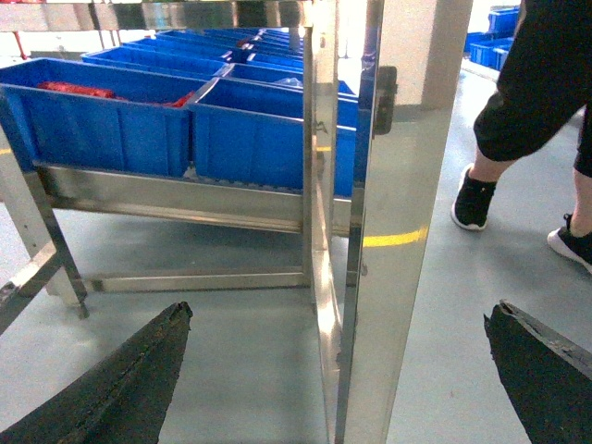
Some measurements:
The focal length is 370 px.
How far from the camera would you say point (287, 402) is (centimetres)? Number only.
70.4

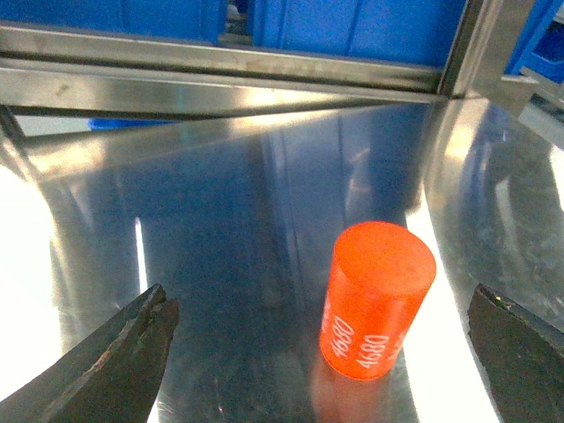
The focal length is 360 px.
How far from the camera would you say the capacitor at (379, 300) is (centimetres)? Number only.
15.5

